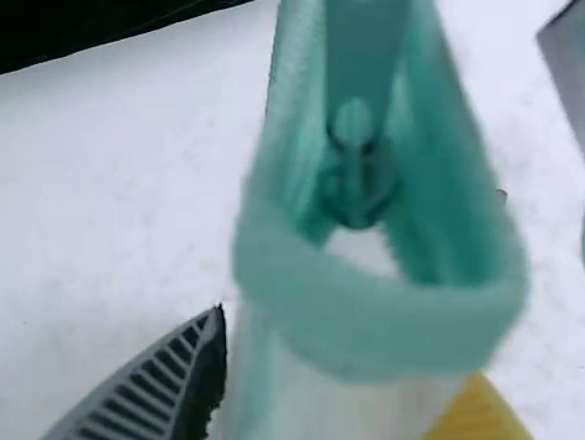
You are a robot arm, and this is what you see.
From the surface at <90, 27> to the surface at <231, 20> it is 0.272 m.
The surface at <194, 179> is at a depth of 0.364 m.
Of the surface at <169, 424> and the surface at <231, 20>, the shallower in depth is the surface at <169, 424>.
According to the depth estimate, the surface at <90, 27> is 0.667 m from the camera.
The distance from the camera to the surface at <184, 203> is 0.350 m.
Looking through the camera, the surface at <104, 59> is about 0.461 m away.
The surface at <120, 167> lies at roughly 0.376 m from the camera.
